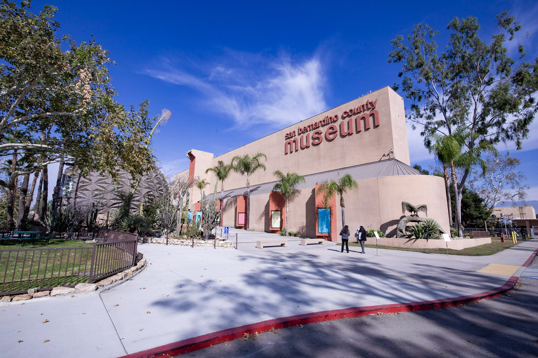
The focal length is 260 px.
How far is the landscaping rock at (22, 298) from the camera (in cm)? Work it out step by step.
Edges: (12, 298), (31, 296)
Real size ≈ 40.0 cm
Apparent size = √((31 − 12)² + (298 − 296)²) = 19 px
Distance = focal length × real size ÷ apparent size = 260 × 40.0 ÷ 19 = 547.4 cm
